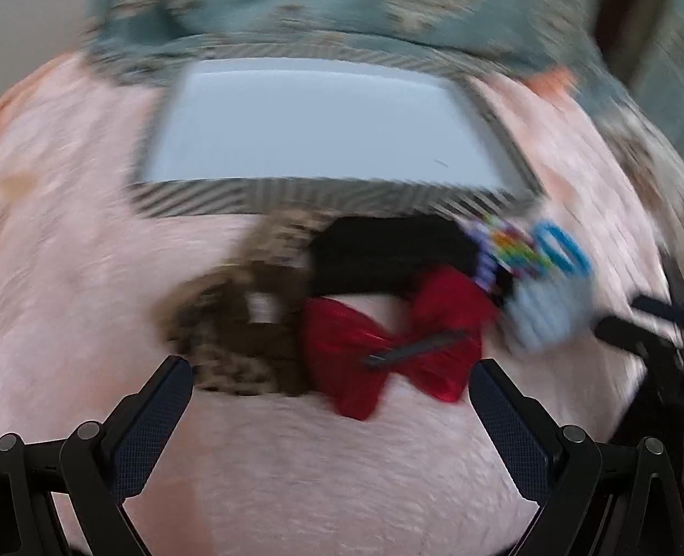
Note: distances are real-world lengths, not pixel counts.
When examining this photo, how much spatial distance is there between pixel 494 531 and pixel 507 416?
0.14 meters

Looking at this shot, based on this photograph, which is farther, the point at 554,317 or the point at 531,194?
the point at 531,194

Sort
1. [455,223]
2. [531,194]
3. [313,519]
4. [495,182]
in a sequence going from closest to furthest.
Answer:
[313,519] < [455,223] < [531,194] < [495,182]

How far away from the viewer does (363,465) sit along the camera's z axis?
159 mm

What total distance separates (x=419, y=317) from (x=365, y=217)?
0.07m

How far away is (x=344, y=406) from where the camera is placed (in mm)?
158

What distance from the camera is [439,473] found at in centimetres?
16.2

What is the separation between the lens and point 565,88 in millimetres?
437

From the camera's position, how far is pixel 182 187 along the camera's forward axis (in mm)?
191

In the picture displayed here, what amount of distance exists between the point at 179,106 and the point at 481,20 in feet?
1.50

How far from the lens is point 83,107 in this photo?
266mm

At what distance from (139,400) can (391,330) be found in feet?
0.50

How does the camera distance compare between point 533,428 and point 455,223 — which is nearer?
point 533,428

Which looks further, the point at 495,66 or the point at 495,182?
the point at 495,66

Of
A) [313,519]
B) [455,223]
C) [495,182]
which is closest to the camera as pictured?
[313,519]

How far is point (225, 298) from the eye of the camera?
0.559ft

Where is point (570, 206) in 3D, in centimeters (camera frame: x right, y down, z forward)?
(24.7, -7.5, 29.5)

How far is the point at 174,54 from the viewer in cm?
31.7

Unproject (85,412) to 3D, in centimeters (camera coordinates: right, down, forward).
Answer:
(-14.4, 7.7, 13.8)

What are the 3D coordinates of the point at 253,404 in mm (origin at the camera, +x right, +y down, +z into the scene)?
(-47, 67, 165)

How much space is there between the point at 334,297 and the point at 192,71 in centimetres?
30.6

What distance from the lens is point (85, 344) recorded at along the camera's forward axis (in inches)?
6.10

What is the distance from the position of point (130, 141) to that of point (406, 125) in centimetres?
26.8
